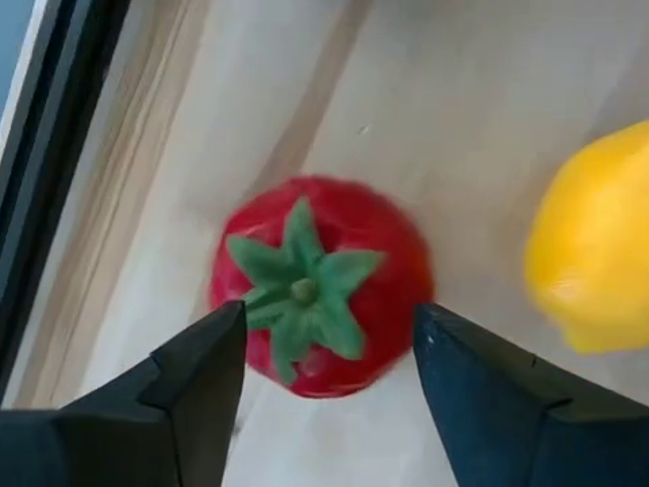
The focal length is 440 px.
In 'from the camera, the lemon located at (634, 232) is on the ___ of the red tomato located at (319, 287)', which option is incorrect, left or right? Left.
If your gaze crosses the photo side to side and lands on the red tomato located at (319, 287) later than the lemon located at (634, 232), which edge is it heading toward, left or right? Left.
